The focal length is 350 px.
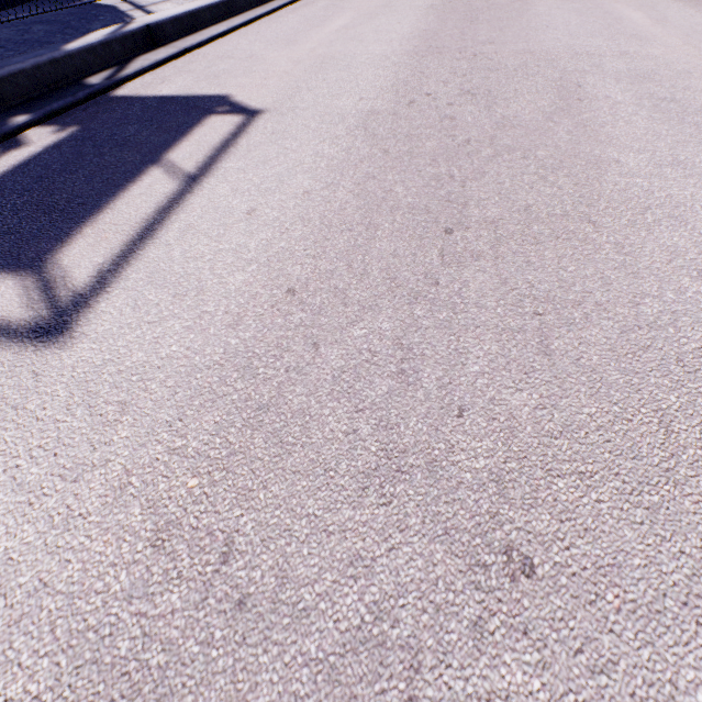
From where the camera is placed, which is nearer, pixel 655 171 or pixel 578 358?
pixel 578 358

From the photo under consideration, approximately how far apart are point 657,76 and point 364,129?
97.5 inches

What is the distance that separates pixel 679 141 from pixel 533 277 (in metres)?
1.67

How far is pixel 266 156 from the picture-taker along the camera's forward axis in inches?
86.2

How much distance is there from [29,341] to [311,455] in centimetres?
115

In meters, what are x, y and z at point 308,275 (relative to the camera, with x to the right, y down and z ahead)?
(-0.17, -0.31, 1.42)

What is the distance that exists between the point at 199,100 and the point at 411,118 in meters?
1.87

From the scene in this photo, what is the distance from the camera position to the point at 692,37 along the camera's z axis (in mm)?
3504

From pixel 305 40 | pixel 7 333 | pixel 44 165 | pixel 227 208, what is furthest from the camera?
pixel 305 40

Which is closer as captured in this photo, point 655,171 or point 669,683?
point 669,683

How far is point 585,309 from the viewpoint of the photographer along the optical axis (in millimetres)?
1226

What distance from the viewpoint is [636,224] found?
1532mm

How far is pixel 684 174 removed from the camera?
1.79m

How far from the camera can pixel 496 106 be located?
8.38ft

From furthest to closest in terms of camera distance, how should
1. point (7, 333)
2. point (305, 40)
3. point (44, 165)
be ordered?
point (305, 40) → point (44, 165) → point (7, 333)

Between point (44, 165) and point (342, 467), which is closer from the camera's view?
point (342, 467)

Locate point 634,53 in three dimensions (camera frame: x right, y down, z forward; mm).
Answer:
(2628, -2760, 3256)

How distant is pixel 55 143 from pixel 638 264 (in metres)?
3.63

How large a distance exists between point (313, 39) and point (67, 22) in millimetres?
4722

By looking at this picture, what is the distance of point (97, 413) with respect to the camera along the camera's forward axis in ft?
3.46

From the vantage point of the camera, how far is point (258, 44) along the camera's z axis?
14.3 ft

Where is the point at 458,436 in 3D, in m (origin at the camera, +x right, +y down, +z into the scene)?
(0.29, 0.23, 0.95)

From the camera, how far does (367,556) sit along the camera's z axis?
30.8 inches
